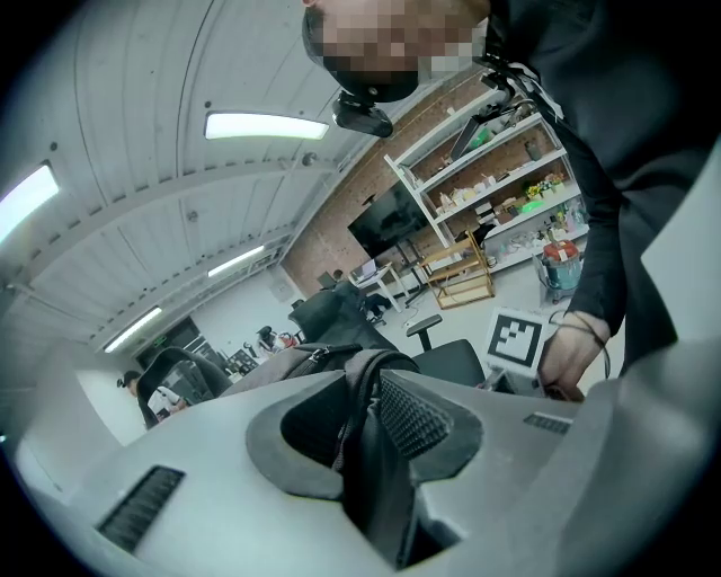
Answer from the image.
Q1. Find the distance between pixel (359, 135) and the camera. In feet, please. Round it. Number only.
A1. 8

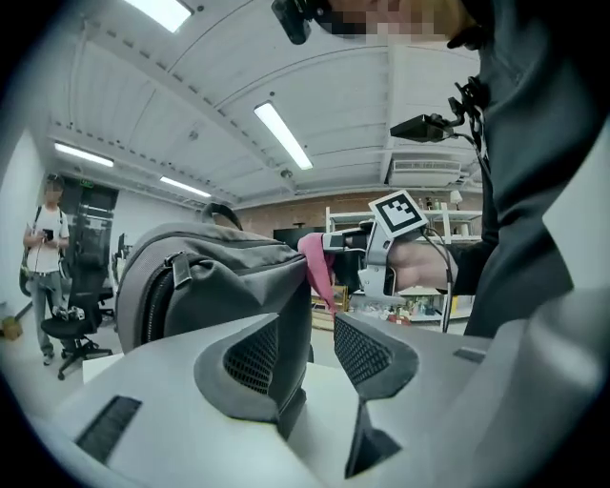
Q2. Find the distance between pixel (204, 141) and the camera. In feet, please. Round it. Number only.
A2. 6

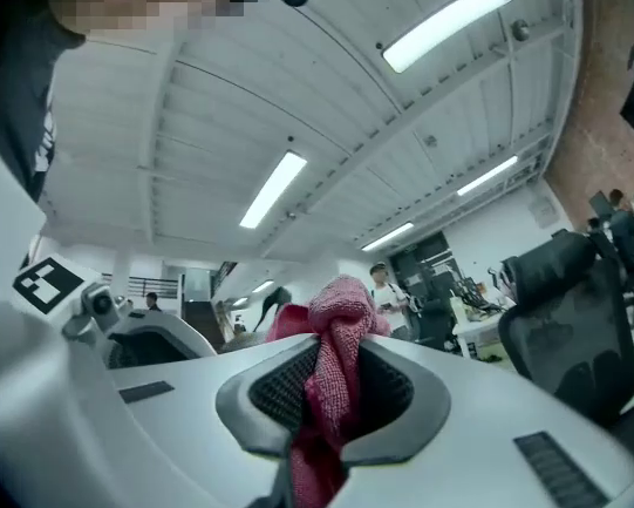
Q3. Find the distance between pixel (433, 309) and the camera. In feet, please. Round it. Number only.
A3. 6

